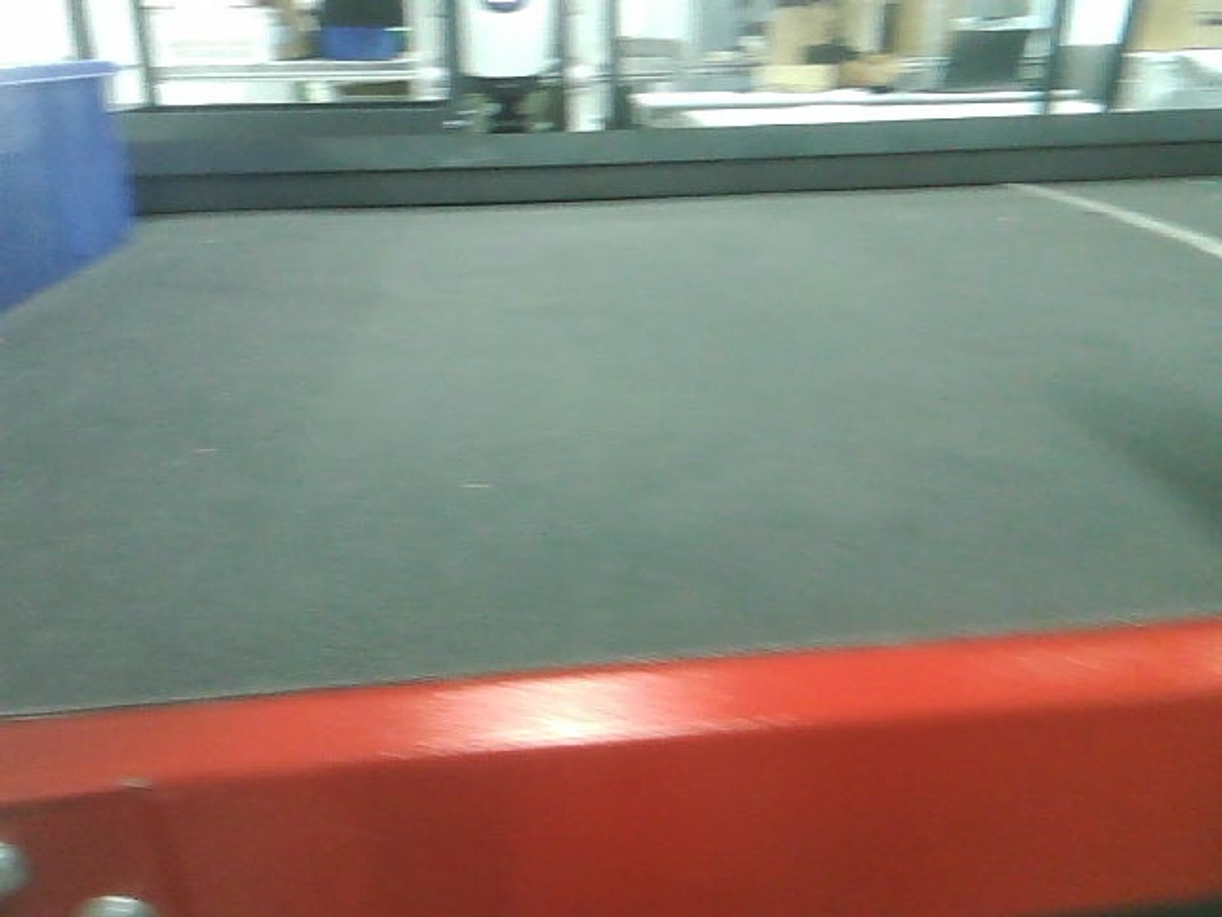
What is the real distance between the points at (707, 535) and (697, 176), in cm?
81.5
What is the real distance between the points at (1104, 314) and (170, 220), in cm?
98.6
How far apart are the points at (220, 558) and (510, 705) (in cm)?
16.1
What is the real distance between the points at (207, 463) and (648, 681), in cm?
28.5
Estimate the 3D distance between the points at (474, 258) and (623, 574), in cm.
59.3
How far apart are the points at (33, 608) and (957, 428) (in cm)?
42.5
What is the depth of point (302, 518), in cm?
41.4
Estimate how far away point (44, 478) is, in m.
0.458
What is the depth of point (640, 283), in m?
0.812
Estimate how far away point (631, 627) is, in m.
0.330
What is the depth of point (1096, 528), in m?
0.388
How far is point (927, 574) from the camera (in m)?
0.358
